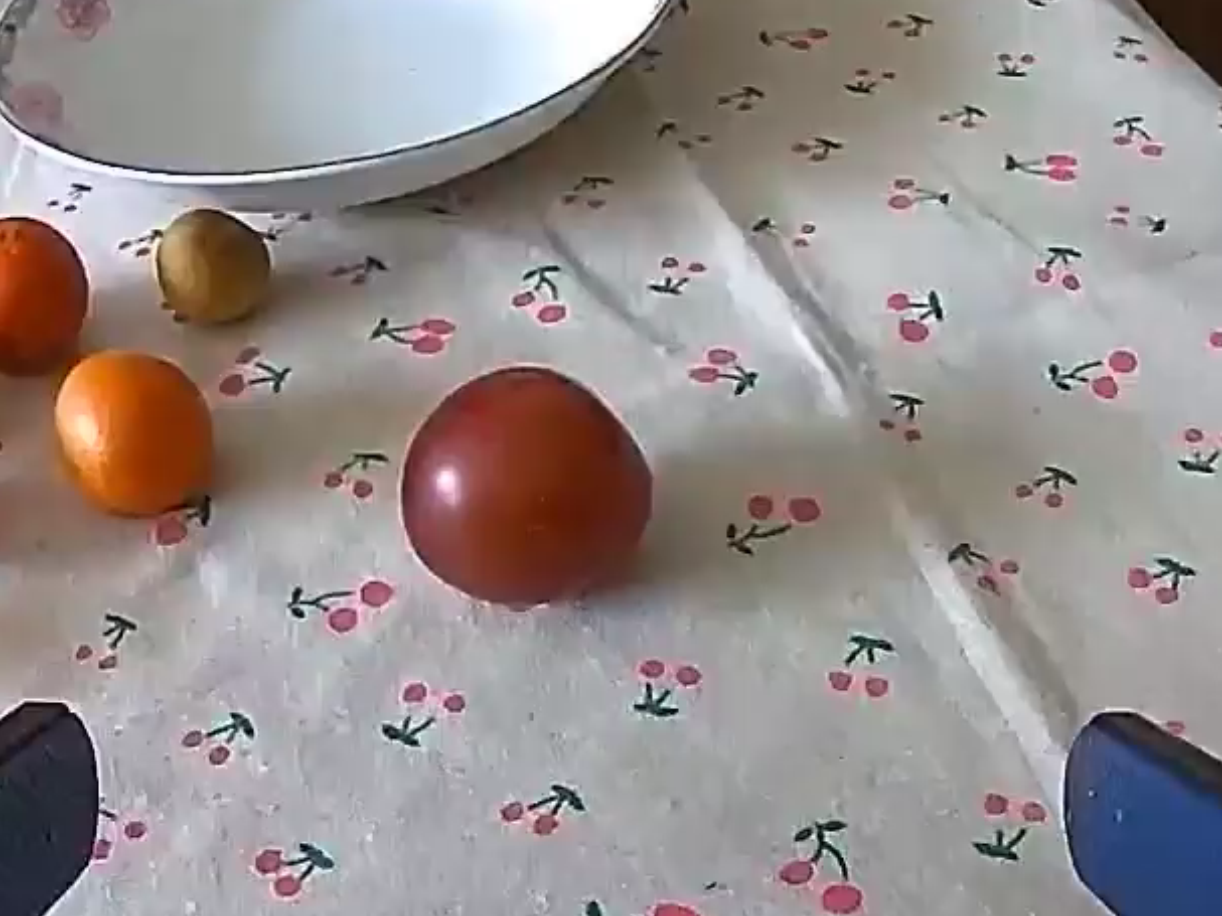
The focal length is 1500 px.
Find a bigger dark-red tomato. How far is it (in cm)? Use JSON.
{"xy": [526, 488], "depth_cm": 24.1}
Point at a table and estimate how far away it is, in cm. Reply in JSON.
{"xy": [1096, 351], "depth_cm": 30.1}
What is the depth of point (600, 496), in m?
0.244
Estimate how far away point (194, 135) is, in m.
0.375
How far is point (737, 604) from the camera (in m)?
0.259
